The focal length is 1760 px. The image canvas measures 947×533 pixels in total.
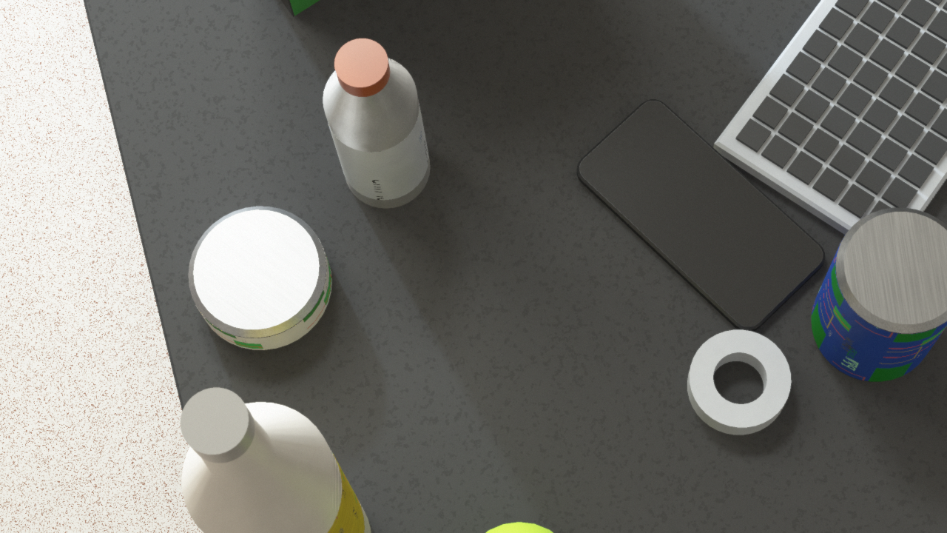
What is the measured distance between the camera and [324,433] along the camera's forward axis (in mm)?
1070

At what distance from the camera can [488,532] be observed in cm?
100.0

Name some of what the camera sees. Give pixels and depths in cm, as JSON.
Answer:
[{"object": "bottle", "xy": [376, 125], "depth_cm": 100.4}, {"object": "can", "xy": [260, 277], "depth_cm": 106.7}]

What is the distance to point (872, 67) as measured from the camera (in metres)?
1.112

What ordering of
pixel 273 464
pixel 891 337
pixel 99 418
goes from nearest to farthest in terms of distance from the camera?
pixel 273 464 < pixel 891 337 < pixel 99 418

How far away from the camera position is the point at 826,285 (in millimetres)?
1011

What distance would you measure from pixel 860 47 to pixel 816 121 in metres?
0.059

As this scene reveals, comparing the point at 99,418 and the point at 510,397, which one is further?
the point at 99,418

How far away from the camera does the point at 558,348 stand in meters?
1.080

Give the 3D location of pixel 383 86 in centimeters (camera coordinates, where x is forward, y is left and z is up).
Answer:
(98.4, 5.0, 10.1)

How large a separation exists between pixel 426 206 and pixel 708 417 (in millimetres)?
223

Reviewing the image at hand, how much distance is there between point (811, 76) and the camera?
43.79 inches

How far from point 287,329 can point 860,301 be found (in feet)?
1.113

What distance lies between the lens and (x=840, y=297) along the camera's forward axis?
3.207ft

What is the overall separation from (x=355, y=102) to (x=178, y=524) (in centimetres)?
88.6

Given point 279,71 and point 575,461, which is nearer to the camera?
point 575,461

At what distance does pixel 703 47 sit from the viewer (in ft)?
3.743

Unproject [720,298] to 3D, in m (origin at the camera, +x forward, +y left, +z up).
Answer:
(1.077, -0.152, -0.020)
